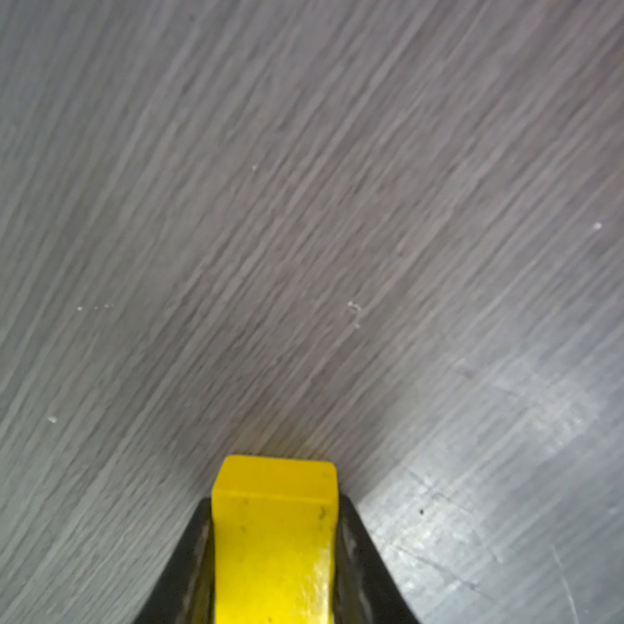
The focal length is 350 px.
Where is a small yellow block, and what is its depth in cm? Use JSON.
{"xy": [273, 497], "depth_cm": 8.1}
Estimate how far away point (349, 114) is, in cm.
8.0
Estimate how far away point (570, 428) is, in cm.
8.4
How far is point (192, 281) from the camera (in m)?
0.093
